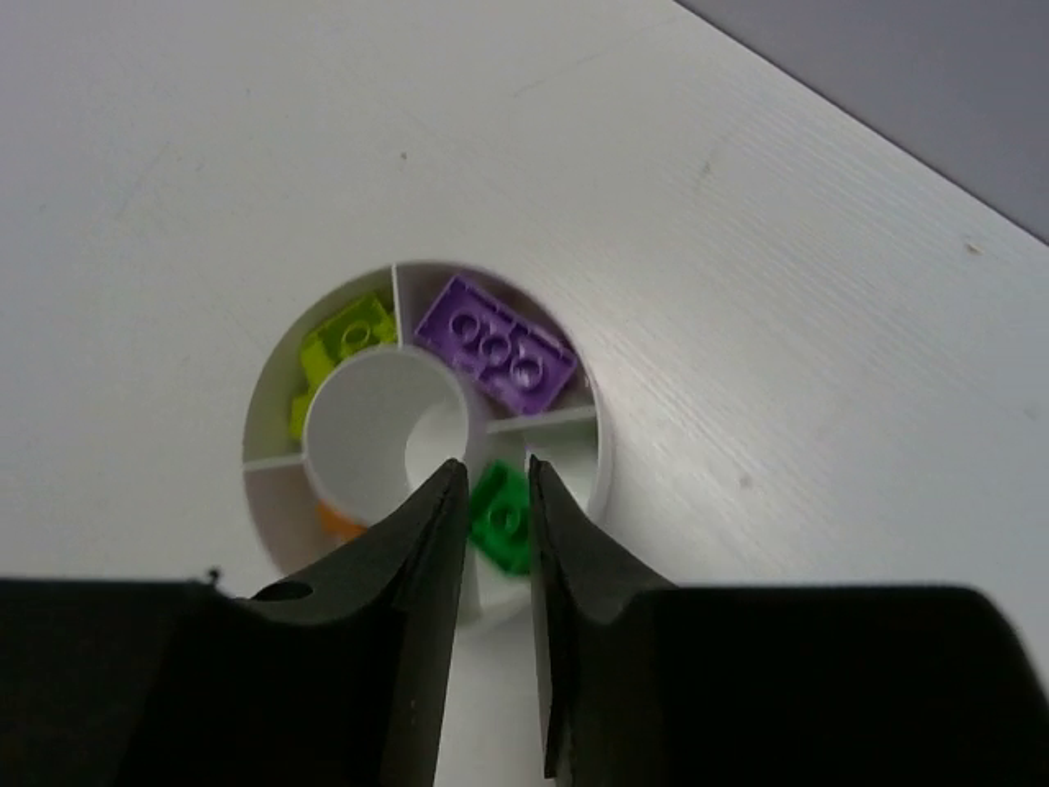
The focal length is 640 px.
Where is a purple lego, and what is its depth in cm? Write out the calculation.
Position in the image: (512, 359)
Edge pixels: (431, 305), (559, 391)
Apparent size = √((559 − 431)² + (391 − 305)²) = 154 px
Physical size ≈ 6.3 cm
Depth = focal length × physical size / apparent size = 640 × 6.3 / 154 = 26.2 cm
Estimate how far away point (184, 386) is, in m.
0.381
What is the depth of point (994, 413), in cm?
29.2
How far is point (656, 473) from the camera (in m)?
0.317
